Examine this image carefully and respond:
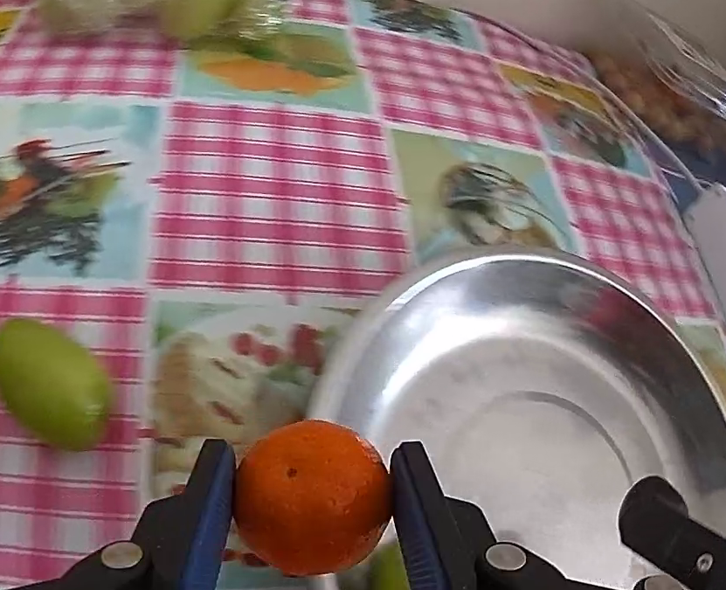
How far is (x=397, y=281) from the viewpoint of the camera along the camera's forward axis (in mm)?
211

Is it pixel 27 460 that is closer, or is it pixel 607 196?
pixel 27 460

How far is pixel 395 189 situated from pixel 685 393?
0.194m

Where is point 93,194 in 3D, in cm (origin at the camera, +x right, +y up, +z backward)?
(-12.6, 4.9, -22.8)

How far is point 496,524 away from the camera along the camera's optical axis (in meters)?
0.203

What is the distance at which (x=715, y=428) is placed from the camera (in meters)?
0.235

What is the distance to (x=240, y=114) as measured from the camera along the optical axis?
28.2 cm

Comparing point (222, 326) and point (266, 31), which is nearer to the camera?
point (222, 326)

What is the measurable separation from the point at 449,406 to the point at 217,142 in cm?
17.5

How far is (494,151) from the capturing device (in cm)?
33.2

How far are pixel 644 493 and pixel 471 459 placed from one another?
0.078 m

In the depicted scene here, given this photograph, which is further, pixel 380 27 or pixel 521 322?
pixel 380 27

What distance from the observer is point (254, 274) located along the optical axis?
0.759 ft

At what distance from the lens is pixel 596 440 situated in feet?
0.788

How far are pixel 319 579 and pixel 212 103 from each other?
0.812 feet

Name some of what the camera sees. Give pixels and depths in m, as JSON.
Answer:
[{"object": "orange mandarin", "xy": [313, 498], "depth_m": 0.104}, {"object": "steel bowl", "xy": [630, 328], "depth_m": 0.258}, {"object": "green mango", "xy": [51, 385], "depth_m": 0.149}]

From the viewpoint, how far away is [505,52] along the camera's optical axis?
42.8 centimetres

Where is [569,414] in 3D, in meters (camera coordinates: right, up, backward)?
(0.101, -0.057, -0.243)
